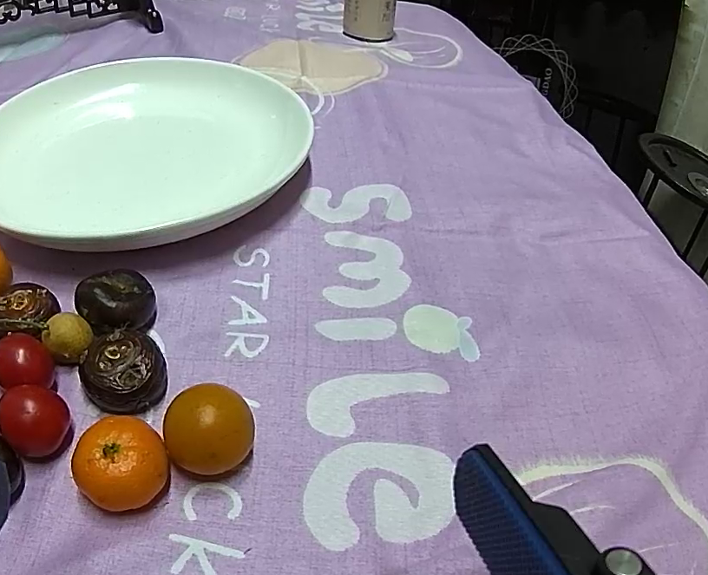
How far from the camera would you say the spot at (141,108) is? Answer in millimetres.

408 mm

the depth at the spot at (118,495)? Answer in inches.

6.7 in

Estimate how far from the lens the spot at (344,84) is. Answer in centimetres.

49.0 cm

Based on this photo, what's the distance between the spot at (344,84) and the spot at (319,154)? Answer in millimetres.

139 mm

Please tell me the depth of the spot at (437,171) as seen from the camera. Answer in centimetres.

39.1 cm

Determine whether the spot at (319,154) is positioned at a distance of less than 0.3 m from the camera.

no

